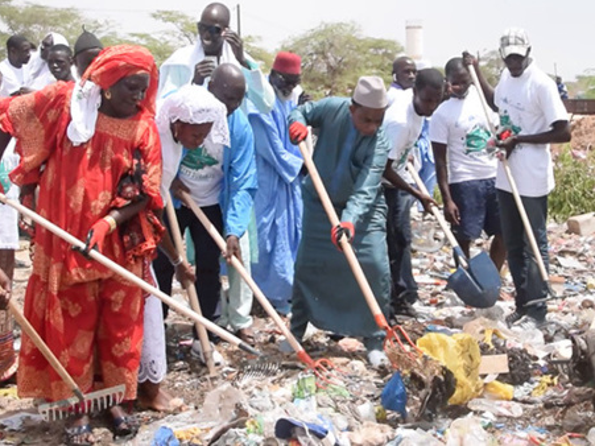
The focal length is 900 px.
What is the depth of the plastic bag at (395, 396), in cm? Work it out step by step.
Edges: (396, 371), (394, 411)
Real span ≈ 19.9 cm
Apparent span = √((396 − 394)² + (411 − 371)²) = 40 px
Distance = focal length × real span ÷ apparent span = 900 × 19.9 ÷ 40 = 447.8 cm
